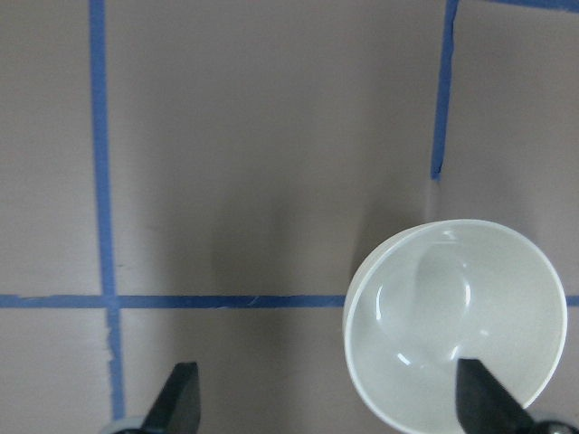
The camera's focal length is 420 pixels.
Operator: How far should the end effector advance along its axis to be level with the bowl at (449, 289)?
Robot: Roughly 173 mm.
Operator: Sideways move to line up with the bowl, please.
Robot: 111 mm to the right.
